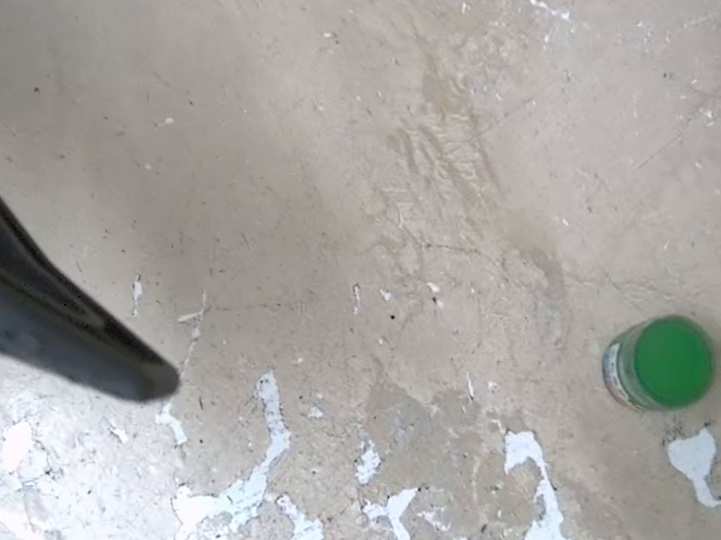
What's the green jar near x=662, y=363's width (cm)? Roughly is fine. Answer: 4
